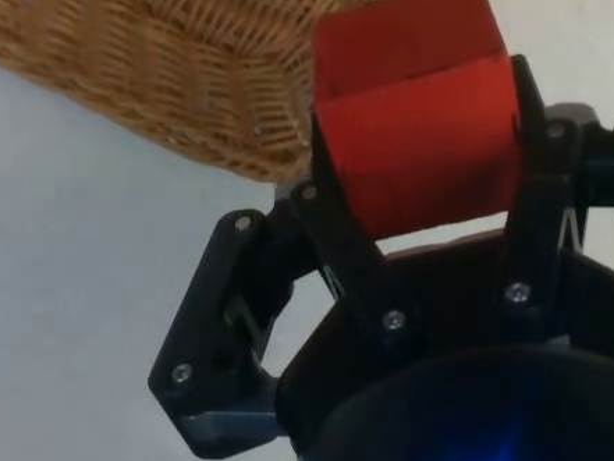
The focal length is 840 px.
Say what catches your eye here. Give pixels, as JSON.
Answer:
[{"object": "cube", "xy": [415, 123]}]

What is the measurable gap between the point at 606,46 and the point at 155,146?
23.6 centimetres

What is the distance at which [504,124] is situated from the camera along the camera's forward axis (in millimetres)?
178

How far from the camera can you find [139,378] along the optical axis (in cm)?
54.9

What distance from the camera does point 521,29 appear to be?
0.420 meters

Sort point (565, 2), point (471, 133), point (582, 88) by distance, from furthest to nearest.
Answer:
point (582, 88) > point (565, 2) > point (471, 133)

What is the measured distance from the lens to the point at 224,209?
1.543ft

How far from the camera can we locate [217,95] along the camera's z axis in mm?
384

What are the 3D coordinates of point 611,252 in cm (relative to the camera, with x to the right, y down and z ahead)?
(18.7, 1.4, 51.8)

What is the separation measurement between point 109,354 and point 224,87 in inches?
8.70

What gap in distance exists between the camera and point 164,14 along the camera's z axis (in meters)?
0.381

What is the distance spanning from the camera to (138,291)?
1.649ft

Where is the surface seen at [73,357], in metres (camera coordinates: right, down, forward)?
(-0.145, 0.079, 0.531)

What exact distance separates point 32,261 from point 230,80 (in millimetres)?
173

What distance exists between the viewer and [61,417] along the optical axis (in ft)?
1.853

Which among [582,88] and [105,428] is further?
[105,428]

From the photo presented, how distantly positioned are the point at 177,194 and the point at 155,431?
0.200 m

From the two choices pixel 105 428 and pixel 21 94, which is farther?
pixel 105 428
